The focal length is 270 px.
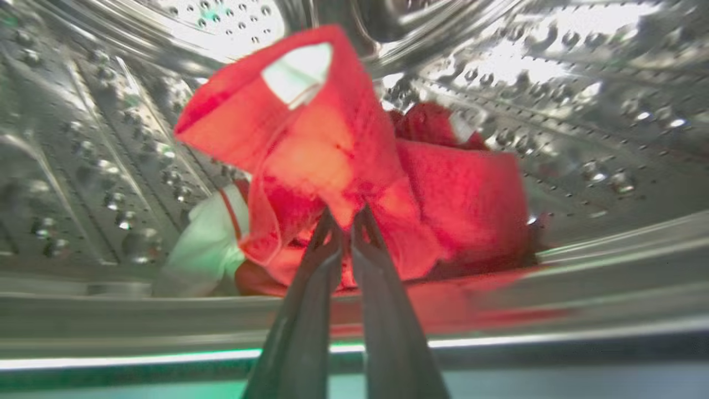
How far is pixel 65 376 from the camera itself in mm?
86
